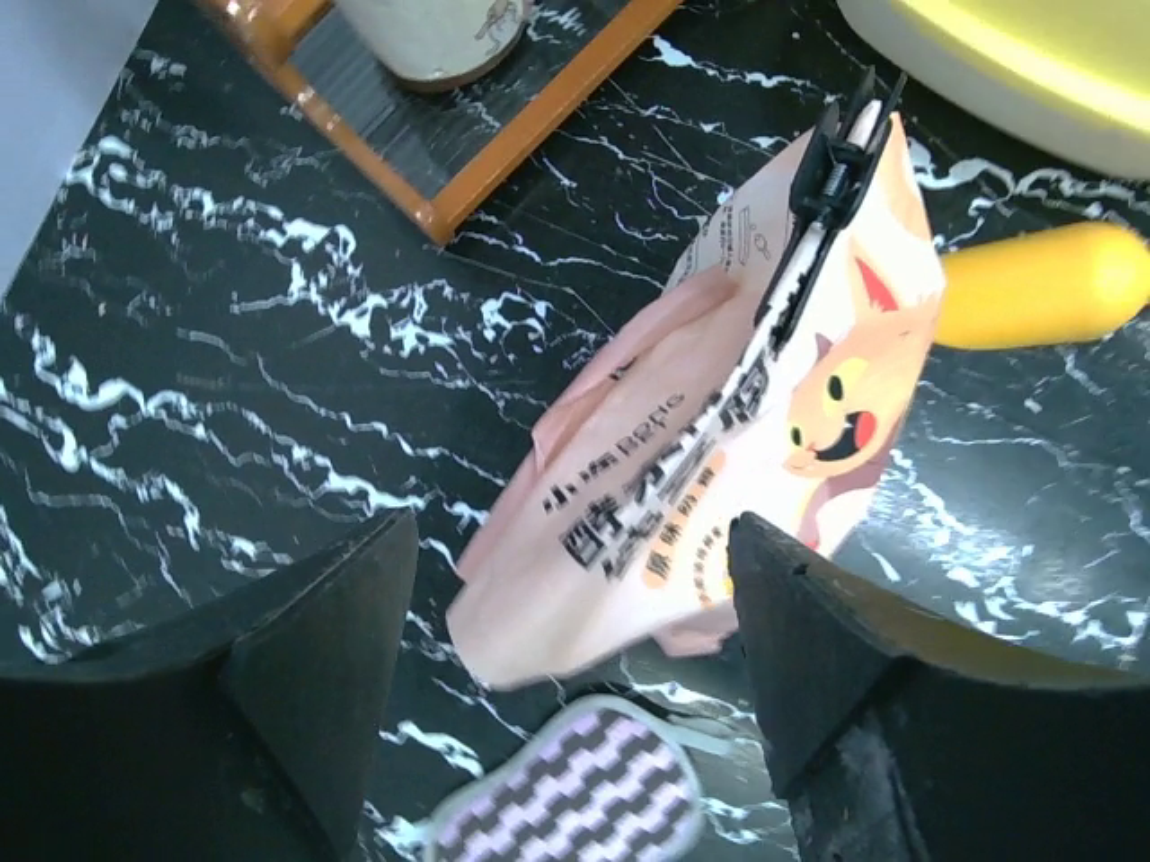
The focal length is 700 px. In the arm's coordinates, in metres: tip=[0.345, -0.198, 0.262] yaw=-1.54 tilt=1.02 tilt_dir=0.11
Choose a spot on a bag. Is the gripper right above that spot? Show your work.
Bag: pixel (689, 430)
Spot straight below the gripper: (602, 534)
Offset right in the image ≈ 0.027 m
Offset up in the image ≈ 0.032 m
Image right, in the arm's axes = (cos(yaw), sin(yaw)) = (cos(-1.54), sin(-1.54)) = (0.031, -1.000)
Image up, in the arm's axes = (-sin(yaw), cos(yaw)) = (1.000, 0.031)
Move = offset right × image right + offset up × image up = 0.027 × (0.031, -1.000) + 0.032 × (1.000, 0.031) = (0.033, -0.026) m
New position = tip + move = (0.345, -0.198) + (0.033, -0.026) = (0.378, -0.224) m
Length of the move = √(0.033² + (-0.026)²) = 0.042 m
Lined up (within 0.02 m)? 0.042 ≥ 0.02, so no
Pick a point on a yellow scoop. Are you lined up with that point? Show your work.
Yellow scoop: pixel (1061, 286)
Spot straight below the gripper: (602, 534)
Offset right in the image ≈ 0.216 m
Offset up in the image ≈ 0.125 m
Image right, in the arm's axes = (cos(yaw), sin(yaw)) = (cos(-1.54), sin(-1.54)) = (0.031, -1.000)
Image up, in the arm's axes = (-sin(yaw), cos(yaw)) = (1.000, 0.031)
Move = offset right × image right + offset up × image up = 0.216 × (0.031, -1.000) + 0.125 × (1.000, 0.031) = (0.132, -0.212) m
New position = tip + move = (0.345, -0.198) + (0.132, -0.212) = (0.477, -0.410) m
Length of the move = √(0.132² + (-0.212)²) = 0.250 m
Lined up (within 0.02 m)? 0.250 ≥ 0.02, so no
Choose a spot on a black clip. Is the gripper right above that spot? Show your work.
Black clip: pixel (836, 169)
Spot straight below the gripper: (602, 534)
Offset right in the image ≈ 0.075 m
Offset up in the image ≈ 0.114 m
Image right, in the arm's axes = (cos(yaw), sin(yaw)) = (cos(-1.54), sin(-1.54)) = (0.031, -1.000)
Image up, in the arm's axes = (-sin(yaw), cos(yaw)) = (1.000, 0.031)
Move = offset right × image right + offset up × image up = 0.075 × (0.031, -1.000) + 0.114 × (1.000, 0.031) = (0.116, -0.071) m
New position = tip + move = (0.345, -0.198) + (0.116, -0.071) = (0.461, -0.269) m
Length of the move = √(0.116² + (-0.071)²) = 0.136 m
Lined up (within 0.02 m)? 0.136 ≥ 0.02, so no
